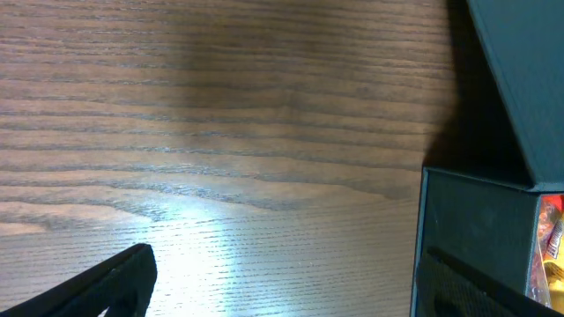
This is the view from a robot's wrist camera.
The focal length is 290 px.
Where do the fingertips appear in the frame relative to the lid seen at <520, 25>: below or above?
Below.
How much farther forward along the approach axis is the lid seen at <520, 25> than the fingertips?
11.5 cm.
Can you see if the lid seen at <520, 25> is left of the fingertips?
No.
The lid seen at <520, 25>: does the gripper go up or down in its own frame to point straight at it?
Up.
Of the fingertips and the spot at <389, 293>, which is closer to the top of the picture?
The fingertips.
